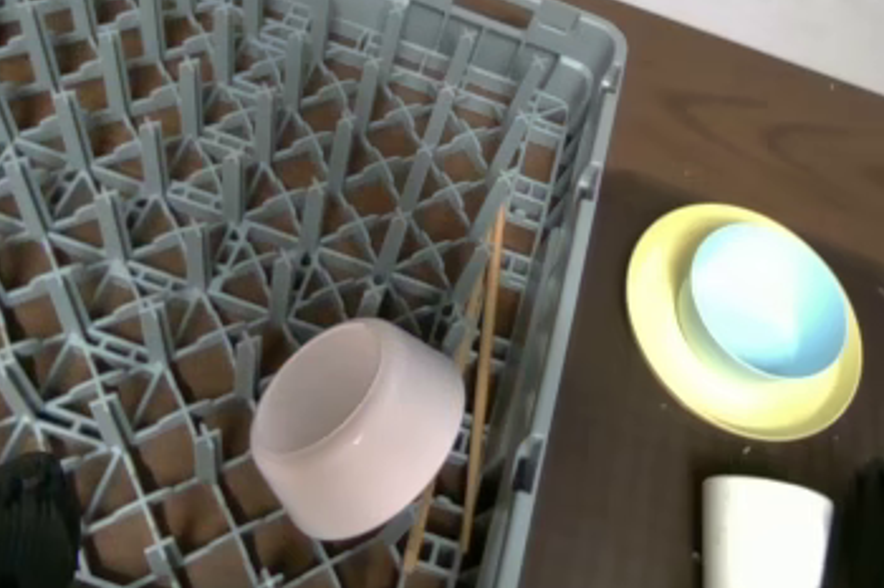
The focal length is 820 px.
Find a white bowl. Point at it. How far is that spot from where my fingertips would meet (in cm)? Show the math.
Where the fingertips would meet: at (440, 502), depth ~ 9.5 cm
White bowl: at (357, 417), depth ~ 39.6 cm
Ahead = object depth - fingertip depth = 39.6 - 9.5 = 30.1 cm
Right of the fingertips ~ -4.3 cm
Down from the fingertips ~ 6.5 cm
Total distance = sqrt(ahead**2 + right**2 + down**2) = sqrt(30.1**2 + (-4.3)**2 + 6.5**2) = 31.1 cm
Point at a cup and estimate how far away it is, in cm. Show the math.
Position in the image: (766, 516)
Edges: (704, 556), (822, 570)
Apparent span = sqrt((822 - 704)**2 + (570 - 556)**2) = 119 px
Physical span ~ 6.6 cm
Depth = focal length * physical span / apparent span = 820 * 6.6 / 119 = 45.5 cm
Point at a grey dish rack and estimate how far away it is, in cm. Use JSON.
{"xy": [160, 150], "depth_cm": 54.3}
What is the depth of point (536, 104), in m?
0.65
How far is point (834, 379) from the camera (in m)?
0.59
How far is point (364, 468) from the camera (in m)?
0.40
